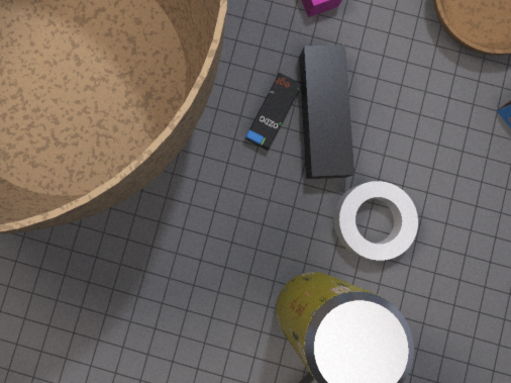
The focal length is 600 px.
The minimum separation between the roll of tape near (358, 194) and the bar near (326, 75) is 0.8 cm.
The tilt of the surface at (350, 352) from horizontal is 0°.
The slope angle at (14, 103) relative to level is 0°.
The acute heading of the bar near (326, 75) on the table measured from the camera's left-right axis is 87°.
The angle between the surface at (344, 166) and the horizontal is 0°.
